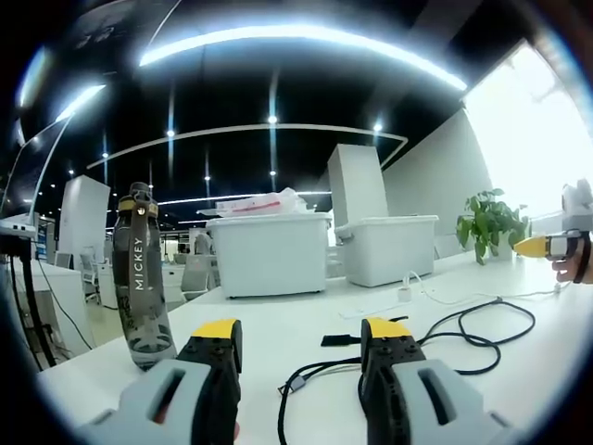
For the white desk @ (277, 324) versus the surface at (283, 238), closer to the camera is the white desk @ (277, 324).
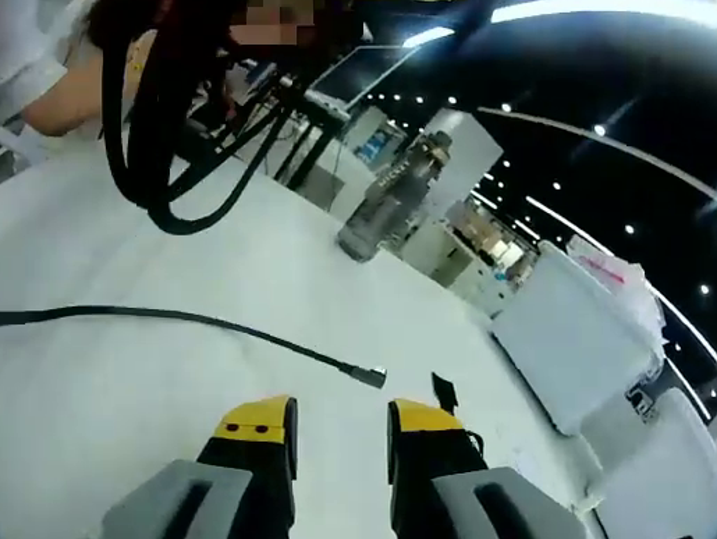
For the surface at (279, 392) versus the grey bottle @ (386, 209), closer to the camera is the surface at (279, 392).
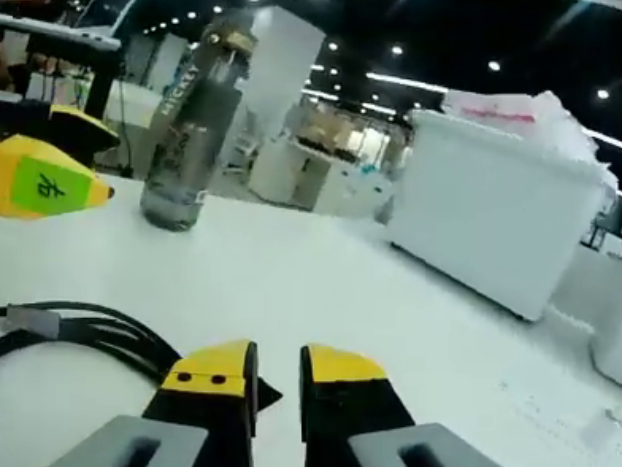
For the surface at (57, 177) versus the Velcro strap @ (34, 321), closer to the camera is the surface at (57, 177).
